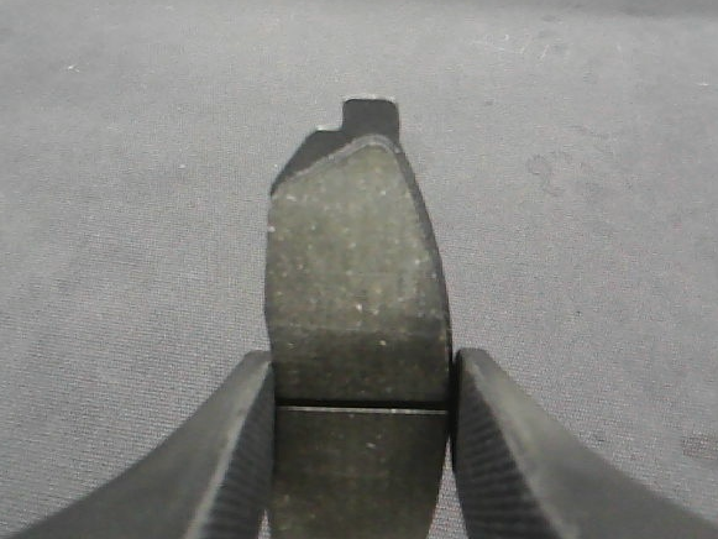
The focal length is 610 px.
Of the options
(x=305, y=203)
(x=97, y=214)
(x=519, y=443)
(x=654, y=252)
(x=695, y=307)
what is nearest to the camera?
(x=519, y=443)

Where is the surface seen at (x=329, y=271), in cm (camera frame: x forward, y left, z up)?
(11.7, 0.6, 0.0)

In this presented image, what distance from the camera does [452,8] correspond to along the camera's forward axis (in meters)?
0.608

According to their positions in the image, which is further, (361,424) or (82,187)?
(82,187)

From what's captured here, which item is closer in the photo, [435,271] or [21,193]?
[435,271]

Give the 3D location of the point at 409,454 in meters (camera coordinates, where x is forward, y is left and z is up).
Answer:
(0.124, -0.010, -0.037)

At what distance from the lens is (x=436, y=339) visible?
11.8cm

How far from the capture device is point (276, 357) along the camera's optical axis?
0.119m

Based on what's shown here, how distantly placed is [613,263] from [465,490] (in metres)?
0.333

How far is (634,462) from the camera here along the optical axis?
12.90 inches

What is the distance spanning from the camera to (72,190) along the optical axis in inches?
18.03

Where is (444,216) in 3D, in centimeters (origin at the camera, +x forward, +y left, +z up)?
(43.4, -6.1, 3.8)

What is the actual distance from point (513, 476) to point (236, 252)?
35.3 centimetres

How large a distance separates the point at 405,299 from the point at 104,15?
61.5 centimetres

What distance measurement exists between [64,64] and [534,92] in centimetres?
42.1

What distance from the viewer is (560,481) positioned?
7.7cm

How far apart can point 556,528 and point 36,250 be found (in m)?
0.432

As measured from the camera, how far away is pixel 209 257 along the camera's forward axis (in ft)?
1.363

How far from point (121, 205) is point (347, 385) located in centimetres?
37.5

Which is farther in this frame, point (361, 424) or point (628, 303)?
point (628, 303)

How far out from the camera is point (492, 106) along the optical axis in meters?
0.509

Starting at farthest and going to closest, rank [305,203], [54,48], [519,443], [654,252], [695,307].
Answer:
[54,48], [654,252], [695,307], [305,203], [519,443]

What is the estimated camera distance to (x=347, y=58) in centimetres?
55.6
